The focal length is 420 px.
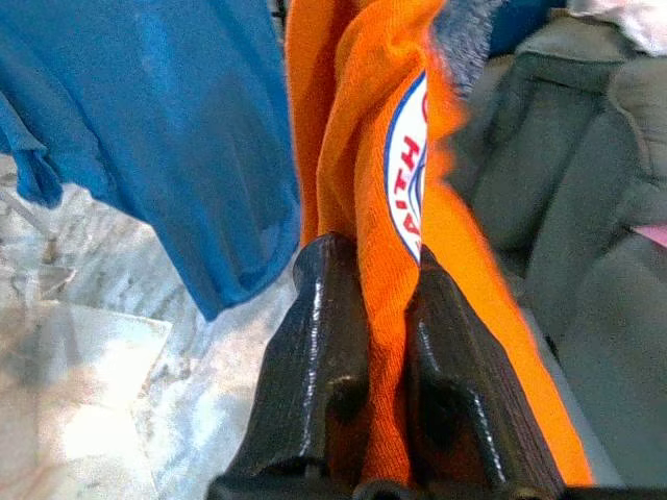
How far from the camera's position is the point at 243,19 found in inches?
23.35

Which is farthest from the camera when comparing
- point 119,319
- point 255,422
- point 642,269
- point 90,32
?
point 119,319

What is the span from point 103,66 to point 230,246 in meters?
0.35

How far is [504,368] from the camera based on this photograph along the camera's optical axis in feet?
0.20

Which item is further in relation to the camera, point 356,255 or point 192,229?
point 192,229

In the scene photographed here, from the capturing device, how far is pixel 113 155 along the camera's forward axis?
50.6 centimetres

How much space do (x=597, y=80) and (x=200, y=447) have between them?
92.3 centimetres

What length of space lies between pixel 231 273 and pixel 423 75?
2.391 feet

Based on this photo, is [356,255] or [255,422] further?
[356,255]

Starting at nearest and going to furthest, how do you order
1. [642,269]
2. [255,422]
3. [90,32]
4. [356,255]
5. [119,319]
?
[255,422], [356,255], [90,32], [642,269], [119,319]

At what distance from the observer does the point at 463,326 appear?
0.205 ft

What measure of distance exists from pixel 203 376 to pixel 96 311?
31.7 cm

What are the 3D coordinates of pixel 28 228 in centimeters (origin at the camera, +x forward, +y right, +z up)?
(114.2, -82.5, 4.1)

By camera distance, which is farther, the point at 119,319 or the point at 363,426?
the point at 119,319

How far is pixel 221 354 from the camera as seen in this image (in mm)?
906

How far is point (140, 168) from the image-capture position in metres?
0.54

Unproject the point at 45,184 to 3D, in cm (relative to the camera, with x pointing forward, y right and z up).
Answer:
(47.0, -32.1, 6.6)

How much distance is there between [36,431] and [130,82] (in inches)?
28.02

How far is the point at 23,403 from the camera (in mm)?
840

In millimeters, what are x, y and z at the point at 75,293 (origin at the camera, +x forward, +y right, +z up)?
(1006, -615, -118)

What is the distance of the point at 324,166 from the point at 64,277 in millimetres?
1162

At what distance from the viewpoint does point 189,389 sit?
0.86 m

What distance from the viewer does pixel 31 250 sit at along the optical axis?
1.09 metres
